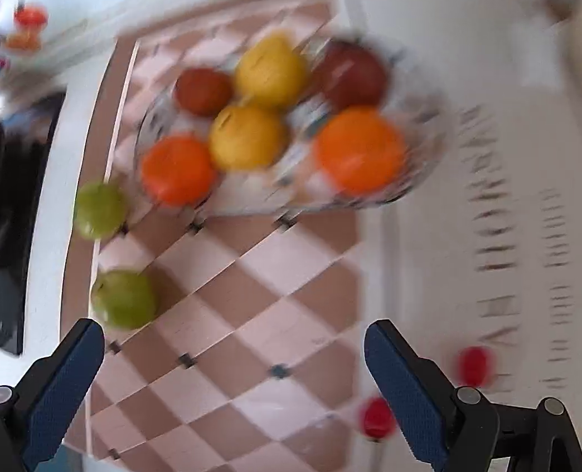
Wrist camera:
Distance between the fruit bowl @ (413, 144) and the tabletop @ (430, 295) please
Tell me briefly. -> Approximately 116 millimetres.
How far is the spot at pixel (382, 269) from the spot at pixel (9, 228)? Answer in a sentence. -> They're about 480 millimetres apart.
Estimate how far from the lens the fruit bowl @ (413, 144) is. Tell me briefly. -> Depth: 255 millimetres.
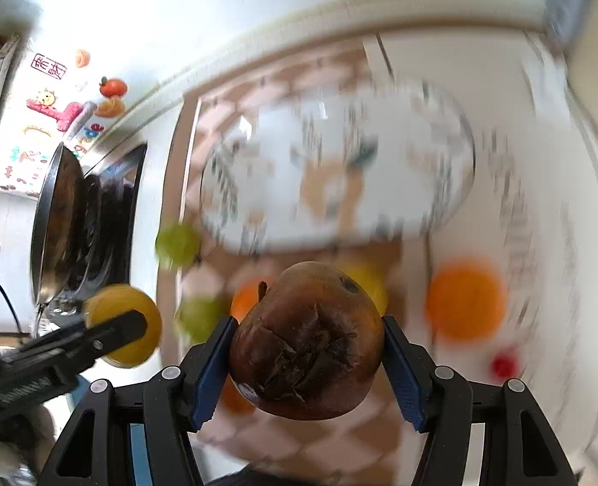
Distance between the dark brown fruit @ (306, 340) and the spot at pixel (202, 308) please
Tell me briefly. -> Approximately 183 millimetres.
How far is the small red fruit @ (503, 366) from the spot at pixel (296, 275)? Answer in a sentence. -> They're about 204 millimetres apart.
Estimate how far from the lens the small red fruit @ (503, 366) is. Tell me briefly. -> Depth: 155 millimetres.
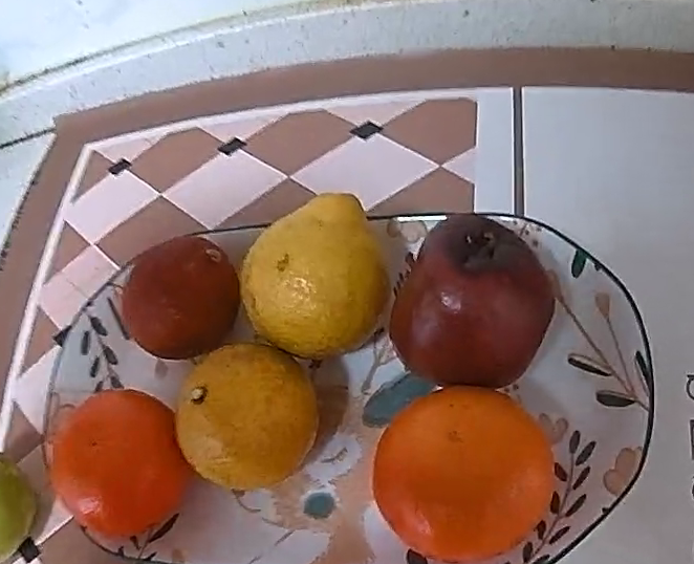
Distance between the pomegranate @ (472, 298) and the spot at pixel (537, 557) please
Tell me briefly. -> Approximately 96 millimetres.
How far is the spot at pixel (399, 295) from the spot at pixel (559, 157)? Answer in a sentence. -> They're about 143 millimetres apart.
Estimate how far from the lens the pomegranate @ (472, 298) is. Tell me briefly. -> Depth: 221 millimetres.
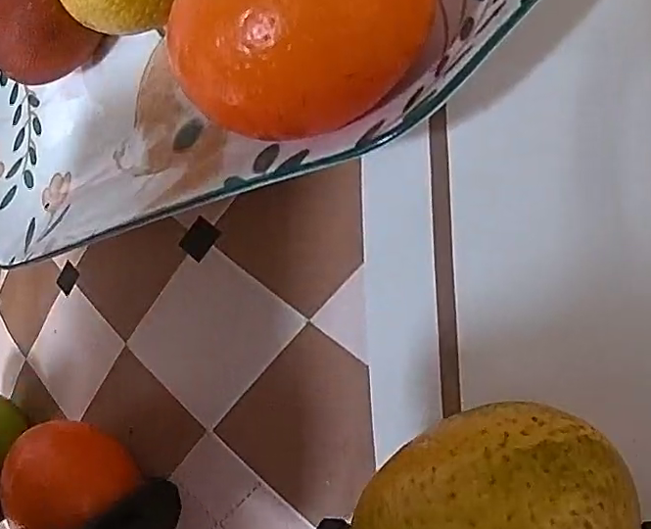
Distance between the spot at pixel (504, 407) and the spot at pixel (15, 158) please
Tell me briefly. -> Approximately 251 millimetres.
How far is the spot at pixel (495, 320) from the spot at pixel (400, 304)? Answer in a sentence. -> They're about 25 millimetres apart.
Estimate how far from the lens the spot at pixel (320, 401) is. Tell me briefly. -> Depth: 161 millimetres.
